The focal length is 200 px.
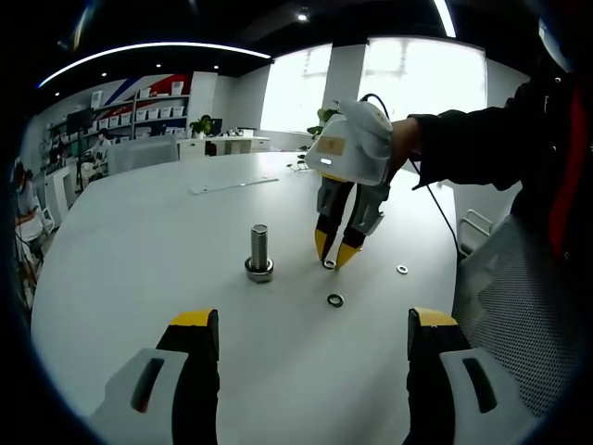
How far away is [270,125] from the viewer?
3.809 m

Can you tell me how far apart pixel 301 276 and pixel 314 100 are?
3547mm

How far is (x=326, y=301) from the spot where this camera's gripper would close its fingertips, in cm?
10.0

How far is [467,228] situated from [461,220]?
101mm

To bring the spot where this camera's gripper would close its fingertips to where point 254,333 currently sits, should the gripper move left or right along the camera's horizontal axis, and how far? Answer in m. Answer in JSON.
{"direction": "left", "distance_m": 0.054}

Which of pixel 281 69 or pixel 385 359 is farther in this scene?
pixel 281 69

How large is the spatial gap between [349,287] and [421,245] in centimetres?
22.9

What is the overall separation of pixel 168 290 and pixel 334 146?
23.3 centimetres

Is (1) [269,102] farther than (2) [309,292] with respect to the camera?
Yes

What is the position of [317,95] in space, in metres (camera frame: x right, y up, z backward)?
(0.168, 2.285, -2.889)

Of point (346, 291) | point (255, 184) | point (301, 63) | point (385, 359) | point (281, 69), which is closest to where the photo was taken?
point (385, 359)

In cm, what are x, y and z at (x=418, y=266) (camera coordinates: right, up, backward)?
(18.9, -6.8, -29.4)

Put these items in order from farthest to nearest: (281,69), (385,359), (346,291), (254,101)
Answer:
(254,101) → (281,69) → (346,291) → (385,359)

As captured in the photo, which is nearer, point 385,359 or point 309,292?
point 385,359

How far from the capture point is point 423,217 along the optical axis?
0.531 metres

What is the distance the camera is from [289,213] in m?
0.411

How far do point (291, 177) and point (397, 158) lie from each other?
1.763 feet

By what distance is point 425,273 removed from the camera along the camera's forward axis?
28.0cm

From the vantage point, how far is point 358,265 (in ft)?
0.915

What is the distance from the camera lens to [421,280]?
0.853 ft

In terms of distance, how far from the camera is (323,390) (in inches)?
4.61

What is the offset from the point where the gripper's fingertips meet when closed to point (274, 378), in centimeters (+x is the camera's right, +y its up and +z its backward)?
(-3.0, -6.4, -0.7)

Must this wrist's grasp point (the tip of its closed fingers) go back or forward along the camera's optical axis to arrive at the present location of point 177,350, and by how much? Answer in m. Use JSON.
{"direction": "back", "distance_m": 0.064}

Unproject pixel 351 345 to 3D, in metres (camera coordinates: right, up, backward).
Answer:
(0.042, -0.114, -0.161)

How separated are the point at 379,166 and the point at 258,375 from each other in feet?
0.677

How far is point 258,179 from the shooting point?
622 millimetres

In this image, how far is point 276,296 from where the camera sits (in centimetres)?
20.8
